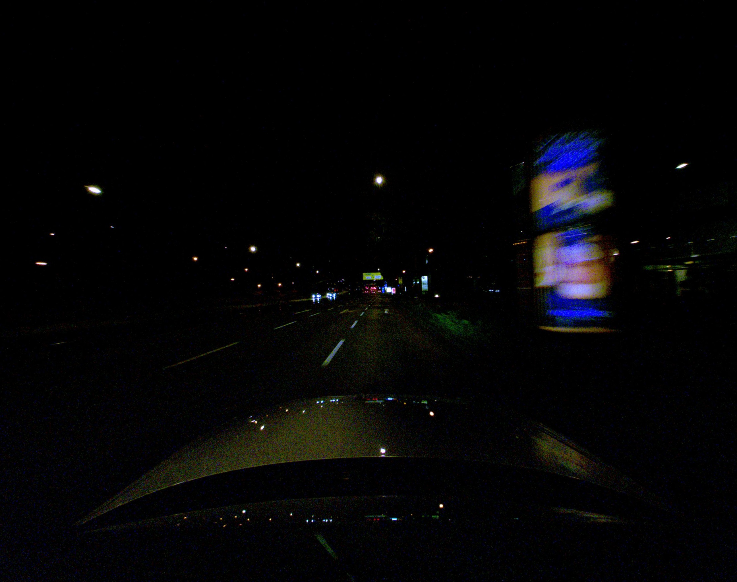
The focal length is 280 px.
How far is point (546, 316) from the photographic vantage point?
491cm

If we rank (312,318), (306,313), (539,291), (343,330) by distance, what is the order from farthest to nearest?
(306,313), (312,318), (343,330), (539,291)

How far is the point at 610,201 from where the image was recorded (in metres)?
4.76

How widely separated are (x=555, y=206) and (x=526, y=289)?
5.00 feet

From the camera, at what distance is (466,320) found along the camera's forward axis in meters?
8.99

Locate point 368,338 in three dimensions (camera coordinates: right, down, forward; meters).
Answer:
(-0.19, 1.58, 9.10)

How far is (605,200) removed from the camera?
4.71 meters

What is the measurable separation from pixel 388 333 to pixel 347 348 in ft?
9.12

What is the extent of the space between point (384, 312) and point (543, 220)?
627 inches

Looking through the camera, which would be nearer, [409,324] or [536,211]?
[536,211]

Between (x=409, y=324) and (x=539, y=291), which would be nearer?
(x=539, y=291)

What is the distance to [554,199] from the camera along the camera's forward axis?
478 centimetres

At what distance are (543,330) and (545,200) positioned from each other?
89.5 inches

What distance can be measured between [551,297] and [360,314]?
1444 cm

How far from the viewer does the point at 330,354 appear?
22.0 ft

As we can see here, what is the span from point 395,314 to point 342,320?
4.81 metres

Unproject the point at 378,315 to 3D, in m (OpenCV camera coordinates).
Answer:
(0.29, 1.67, 17.74)

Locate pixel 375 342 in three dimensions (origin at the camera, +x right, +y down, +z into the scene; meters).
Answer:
(0.05, 1.59, 8.43)

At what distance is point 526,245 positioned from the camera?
5.19 metres

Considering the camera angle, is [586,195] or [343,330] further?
[343,330]

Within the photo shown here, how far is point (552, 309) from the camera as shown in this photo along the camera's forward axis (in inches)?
189

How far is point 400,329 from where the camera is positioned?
11041 mm

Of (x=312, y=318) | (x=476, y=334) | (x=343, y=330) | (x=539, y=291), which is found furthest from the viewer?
(x=312, y=318)
